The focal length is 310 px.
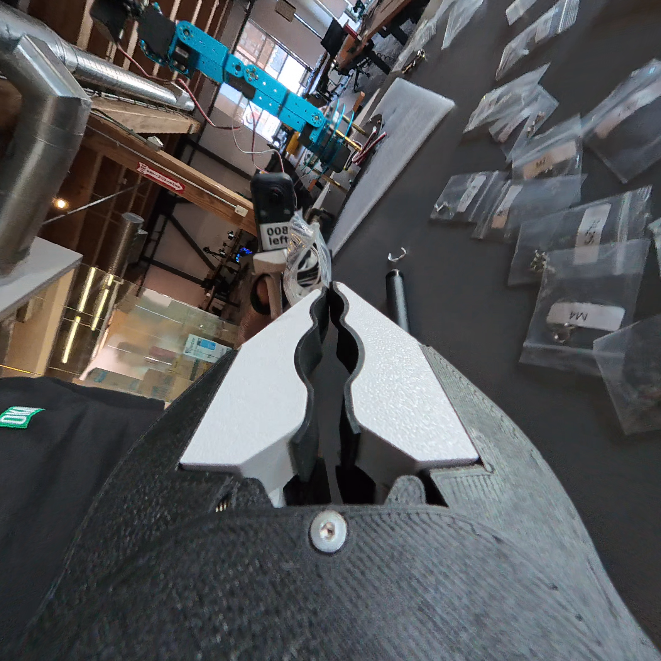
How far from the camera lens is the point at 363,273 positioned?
35.1cm

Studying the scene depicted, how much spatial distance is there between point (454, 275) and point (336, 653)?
220mm

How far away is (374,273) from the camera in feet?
1.077

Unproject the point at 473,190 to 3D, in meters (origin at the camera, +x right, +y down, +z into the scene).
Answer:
(0.112, -0.110, 0.235)

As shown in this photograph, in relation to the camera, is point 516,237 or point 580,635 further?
point 516,237

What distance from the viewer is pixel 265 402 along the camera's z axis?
0.259 feet

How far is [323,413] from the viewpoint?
0.312 metres

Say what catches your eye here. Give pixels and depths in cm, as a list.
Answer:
- table [484, 346]: 18.1 cm
- bag [305, 262]: 17.1 cm

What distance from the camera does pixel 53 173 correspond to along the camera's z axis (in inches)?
94.10

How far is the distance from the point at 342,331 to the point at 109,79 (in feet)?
15.794

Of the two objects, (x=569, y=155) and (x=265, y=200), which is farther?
(x=265, y=200)

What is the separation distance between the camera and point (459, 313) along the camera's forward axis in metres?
0.207

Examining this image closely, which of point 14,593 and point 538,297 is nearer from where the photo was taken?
point 538,297

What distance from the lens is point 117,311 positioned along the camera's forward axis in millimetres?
3356

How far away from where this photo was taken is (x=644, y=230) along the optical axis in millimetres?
131

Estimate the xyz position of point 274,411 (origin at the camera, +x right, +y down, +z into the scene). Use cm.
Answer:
(-1.3, 1.9, 7.7)

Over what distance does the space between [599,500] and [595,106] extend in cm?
21.1

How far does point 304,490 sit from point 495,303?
22.4cm
